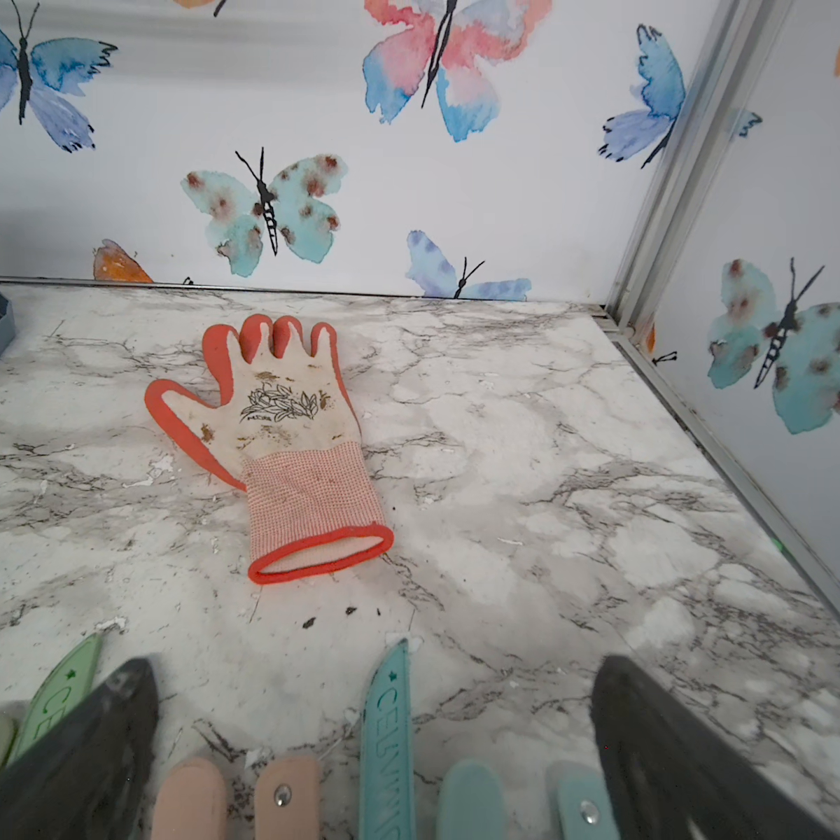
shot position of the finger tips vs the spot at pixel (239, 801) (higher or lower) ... higher
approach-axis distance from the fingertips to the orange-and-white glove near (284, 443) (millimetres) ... 171
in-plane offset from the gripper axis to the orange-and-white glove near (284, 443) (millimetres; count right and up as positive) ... -47, -45
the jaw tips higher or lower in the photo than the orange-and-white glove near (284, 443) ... lower
